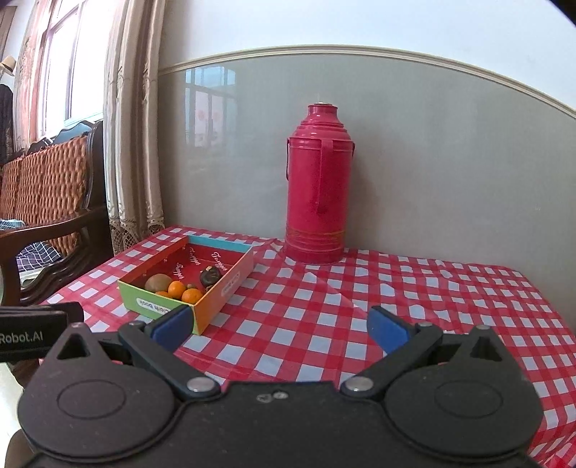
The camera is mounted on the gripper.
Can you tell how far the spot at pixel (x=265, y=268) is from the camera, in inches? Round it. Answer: 23 in from the camera.
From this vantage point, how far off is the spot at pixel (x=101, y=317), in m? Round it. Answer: The depth is 0.37 m.
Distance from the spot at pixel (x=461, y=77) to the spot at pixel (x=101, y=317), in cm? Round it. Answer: Looks like 97 cm.
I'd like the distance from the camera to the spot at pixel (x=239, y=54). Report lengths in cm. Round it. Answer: 63 cm.
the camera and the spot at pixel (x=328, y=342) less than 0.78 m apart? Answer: yes
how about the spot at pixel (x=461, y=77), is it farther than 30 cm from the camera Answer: yes
